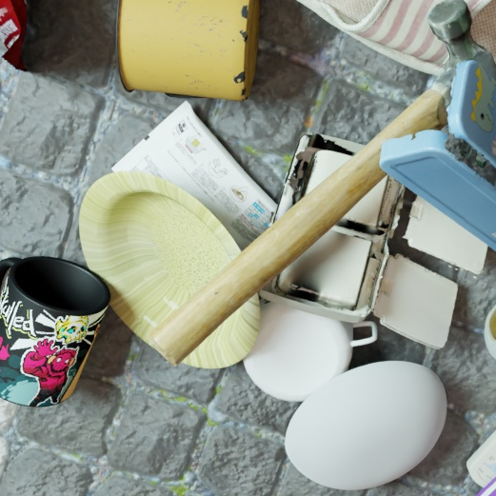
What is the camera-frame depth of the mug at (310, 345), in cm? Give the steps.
Edge pixels: (261, 315), (377, 338)
True size across the line of sight ≈ 10.2 cm
Size in pixels = √((377 − 261)² + (338 − 315)²) = 118 px
Focal length ≈ 870 px
Depth = focal length × true size / size in pixels = 870 × 10.2 / 118 = 75.2 cm
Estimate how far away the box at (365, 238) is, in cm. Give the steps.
Edge pixels: (276, 207), (484, 267)
True size across the line of sight ≈ 17.8 cm
Size in pixels = √((484 − 276)² + (267 − 207)²) = 216 px
Depth = focal length × true size / size in pixels = 870 × 17.8 / 216 = 71.7 cm
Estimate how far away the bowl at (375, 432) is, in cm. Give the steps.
Edge pixels: (287, 425), (444, 424)
True size across the line of sight ≈ 13.6 cm
Size in pixels = √((444 − 287)² + (425 − 424)²) = 157 px
Depth = focal length × true size / size in pixels = 870 × 13.6 / 157 = 75.4 cm
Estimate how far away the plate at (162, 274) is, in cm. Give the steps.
Edge pixels: (88, 188), (250, 350)
True size across the line of sight ≈ 19.0 cm
Size in pixels = √((250 − 88)² + (350 − 188)²) = 229 px
Depth = focal length × true size / size in pixels = 870 × 19.0 / 229 = 72.2 cm
